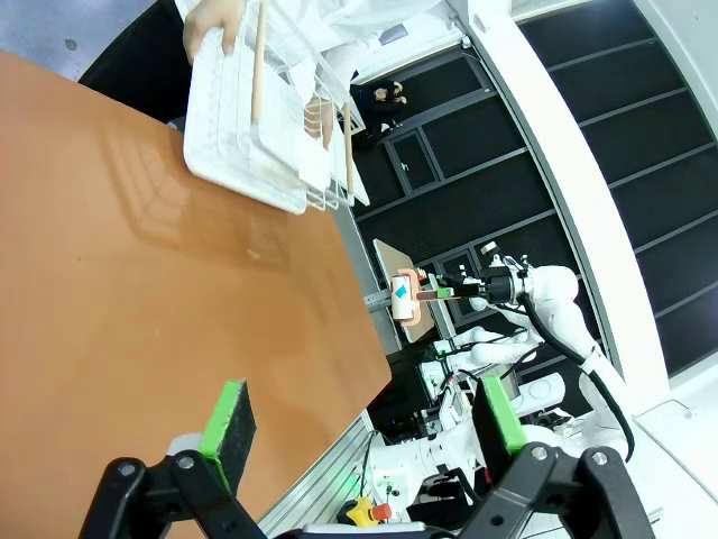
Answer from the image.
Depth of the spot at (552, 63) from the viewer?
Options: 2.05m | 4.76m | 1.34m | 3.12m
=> 3.12m
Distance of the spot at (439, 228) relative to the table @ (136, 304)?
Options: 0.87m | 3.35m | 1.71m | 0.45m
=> 3.35m
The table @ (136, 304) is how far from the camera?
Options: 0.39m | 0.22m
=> 0.39m
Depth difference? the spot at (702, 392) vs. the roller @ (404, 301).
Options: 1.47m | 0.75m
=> 1.47m
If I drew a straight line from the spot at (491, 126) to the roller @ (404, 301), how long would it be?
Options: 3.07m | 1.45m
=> 3.07m
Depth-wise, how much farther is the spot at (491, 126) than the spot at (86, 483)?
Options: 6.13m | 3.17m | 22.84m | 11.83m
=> 3.17m
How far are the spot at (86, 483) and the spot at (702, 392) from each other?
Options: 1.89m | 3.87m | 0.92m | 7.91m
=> 3.87m
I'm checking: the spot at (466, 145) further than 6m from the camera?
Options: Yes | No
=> No
